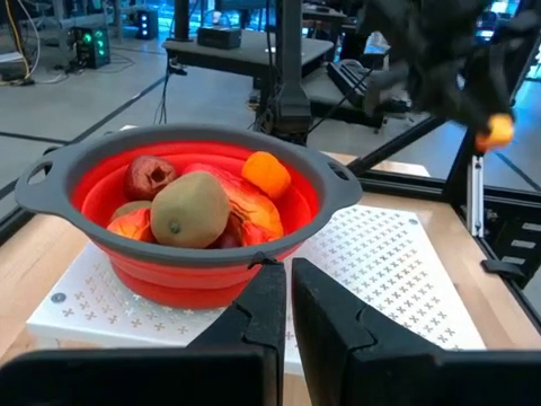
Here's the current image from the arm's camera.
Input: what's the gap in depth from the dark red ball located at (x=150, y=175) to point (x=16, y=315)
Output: 0.102 m
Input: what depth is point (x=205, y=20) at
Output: 1.165 m
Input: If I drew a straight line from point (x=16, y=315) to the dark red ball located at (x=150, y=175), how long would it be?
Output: 0.257 m
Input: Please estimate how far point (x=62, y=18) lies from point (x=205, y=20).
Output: 3.999 m
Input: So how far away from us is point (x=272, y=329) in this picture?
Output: 0.065 m
